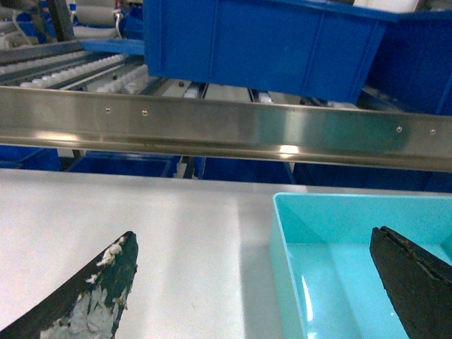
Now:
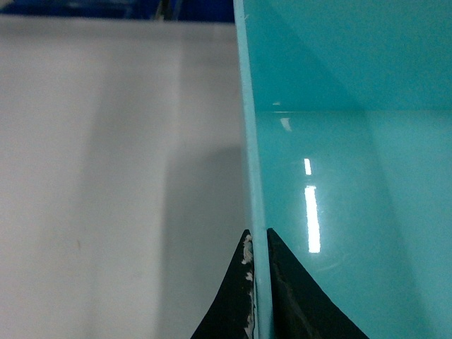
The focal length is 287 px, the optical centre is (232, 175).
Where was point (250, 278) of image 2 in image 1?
on the gripper
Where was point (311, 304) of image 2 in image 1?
on the gripper
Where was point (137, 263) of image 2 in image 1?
[230, 318]
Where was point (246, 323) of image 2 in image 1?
on the gripper
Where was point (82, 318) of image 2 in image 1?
out of view
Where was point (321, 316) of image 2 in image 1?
on the gripper
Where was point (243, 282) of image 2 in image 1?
on the gripper
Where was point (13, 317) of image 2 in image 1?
out of view
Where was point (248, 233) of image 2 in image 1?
on the gripper
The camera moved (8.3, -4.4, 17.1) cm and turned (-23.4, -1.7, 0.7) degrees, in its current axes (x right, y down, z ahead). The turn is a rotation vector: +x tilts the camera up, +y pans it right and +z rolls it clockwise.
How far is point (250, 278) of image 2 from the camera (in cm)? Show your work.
Same point in image 1: it moves with the camera, so can't triangulate
Depth by eye ≈ 7.2 cm
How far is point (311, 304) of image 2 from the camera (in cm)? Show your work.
Same point in image 1: it moves with the camera, so can't triangulate
Depth by eye ≈ 6.6 cm
